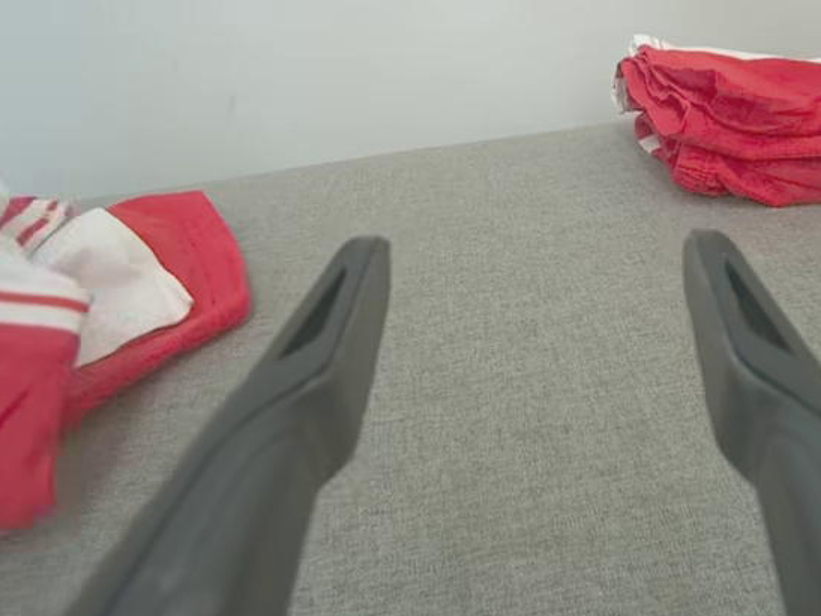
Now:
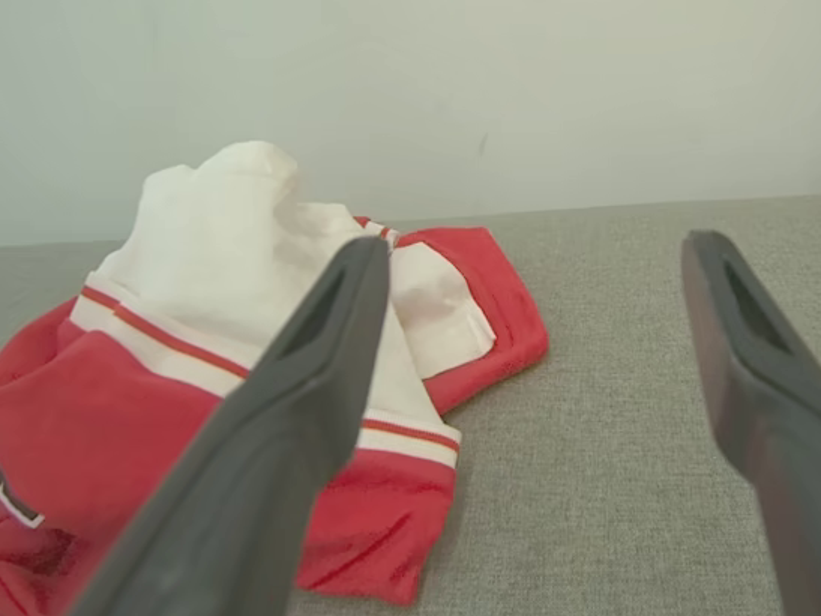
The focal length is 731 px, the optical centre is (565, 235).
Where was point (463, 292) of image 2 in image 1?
[148, 255]
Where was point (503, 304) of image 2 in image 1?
[210, 267]
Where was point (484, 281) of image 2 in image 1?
[192, 246]
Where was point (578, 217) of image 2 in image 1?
[318, 169]
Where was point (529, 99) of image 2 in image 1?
[274, 50]
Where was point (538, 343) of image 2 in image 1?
[238, 304]
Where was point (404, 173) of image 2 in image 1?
[144, 140]
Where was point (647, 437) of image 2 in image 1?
hidden
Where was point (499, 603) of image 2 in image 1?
hidden
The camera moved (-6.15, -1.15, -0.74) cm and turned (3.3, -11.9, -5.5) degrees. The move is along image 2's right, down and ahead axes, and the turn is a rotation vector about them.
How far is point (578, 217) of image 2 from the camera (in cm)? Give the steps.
Same point in image 1: (318, 169)
Lens distortion: small
Corrected for the turn = (318, 169) rotated by (-3.3, 11.9, 5.5) degrees = (484, 198)
Parallax in x = 484 − 578 = -94 px
Pixels from centre = 484 − 565 = -81 px
Depth = (focal length × move right − pixels from centre × move ahead) ÷ parallax = (731 × (-6.15) − (-81) × (-0.74)) ÷ (-94) = (-4495.65 − 59.94) ÷ (-94) = -4555.59 ÷ (-94) = 48.5 cm
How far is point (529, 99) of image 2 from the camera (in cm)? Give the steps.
Same point in image 1: (274, 50)
Lens distortion: small
Corrected for the turn = (274, 50) rotated by (-3.3, 11.9, 5.5) degrees = (456, 85)
Parallax in x = 456 − 529 = -73 px
Pixels from centre = 456 − 565 = -109 px
Depth = (focal length × move right − pixels from centre × move ahead) ÷ parallax = (731 × (-6.15) − (-109) × (-0.74)) ÷ (-73) = (-4495.65 − 80.66) ÷ (-73) = -4576.31 ÷ (-73) = 62.7 cm
